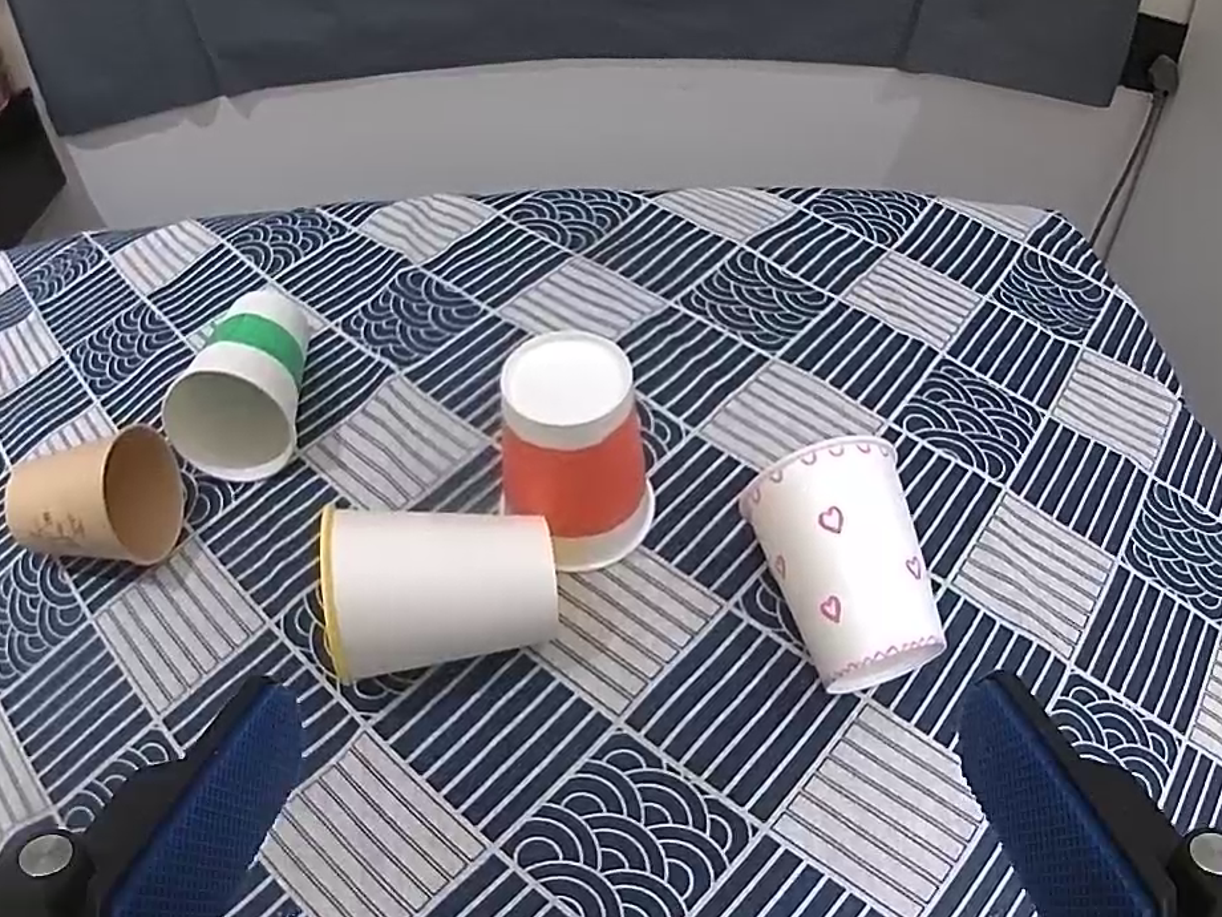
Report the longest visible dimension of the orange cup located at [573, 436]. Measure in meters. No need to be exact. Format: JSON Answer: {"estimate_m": 0.10}
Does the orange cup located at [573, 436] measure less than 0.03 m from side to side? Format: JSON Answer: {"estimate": false}
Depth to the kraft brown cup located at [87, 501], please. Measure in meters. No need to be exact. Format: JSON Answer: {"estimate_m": 0.32}
